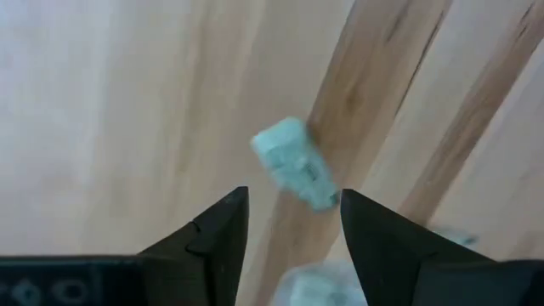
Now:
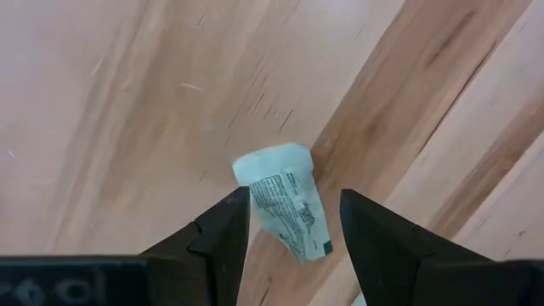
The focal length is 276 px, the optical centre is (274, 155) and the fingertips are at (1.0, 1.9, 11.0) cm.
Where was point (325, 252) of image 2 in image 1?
[331, 203]
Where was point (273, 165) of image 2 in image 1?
[279, 137]
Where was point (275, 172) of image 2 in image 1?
[281, 142]
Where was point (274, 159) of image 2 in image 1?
[280, 133]
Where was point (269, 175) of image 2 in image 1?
[277, 144]
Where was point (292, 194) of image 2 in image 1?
[295, 155]
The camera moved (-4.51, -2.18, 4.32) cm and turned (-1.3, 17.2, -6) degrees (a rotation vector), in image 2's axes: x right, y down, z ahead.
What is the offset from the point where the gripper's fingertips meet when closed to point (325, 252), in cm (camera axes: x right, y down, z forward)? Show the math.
Same point in image 1: (331, 203)
Lens distortion: small
Without the rotation = (331, 203) rotated by (1.3, -17.2, 6) degrees = (242, 197)
Disparity in x = 242 - 325 = -83 px
Pixels from centre = 242 - 274 = -32 px
Depth = (focal length * move right - pixels from centre * move ahead) / disparity = (276 * (-4.51) - (-32) * 4.32) / (-83) = (-1244.76 - (-138.24)) / (-83) = -1106.52 / (-83) = 13.3 cm
Right of the camera = (x - centre x) * depth / focal length = (325 - 274) * 13.3 / 276 = 2.5 cm
Down from the camera = (y - centre y) * depth / focal length = (252 - 155) * 13.3 / 276 = 4.7 cm
From the fingertips = (right, down, depth) - fingertips = (2.5, 4.7, 13.3) - (1.0, 1.9, 11.0) = (1.5, 2.8, 2.3) cm
Between the fingers? no
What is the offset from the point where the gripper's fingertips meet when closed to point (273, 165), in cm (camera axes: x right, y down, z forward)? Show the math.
Same point in image 1: (279, 137)
Lens distortion: small
Without the rotation = (279, 137) rotated by (1.3, -17.2, 6) degrees = (196, 126)
Disparity in x = 196 - 273 = -77 px
Pixels from centre = 196 - 274 = -78 px
Depth = (focal length * move right - pixels from centre * move ahead) / disparity = (276 * (-4.51) - (-78) * 4.32) / (-77) = (-1244.76 - (-336.96)) / (-77) = -907.8 / (-77) = 11.8 cm
Right of the camera = (x - centre x) * depth / focal length = (273 - 274) * 11.8 / 276 = 0.0 cm
Down from the camera = (y - centre y) * depth / focal length = (165 - 155) * 11.8 / 276 = 0.4 cm
From the fingertips = (right, down, depth) - fingertips = (0.0, 0.4, 11.8) - (1.0, 1.9, 11.0) = (-1.0, -1.5, 0.8) cm
Between the fingers? maybe
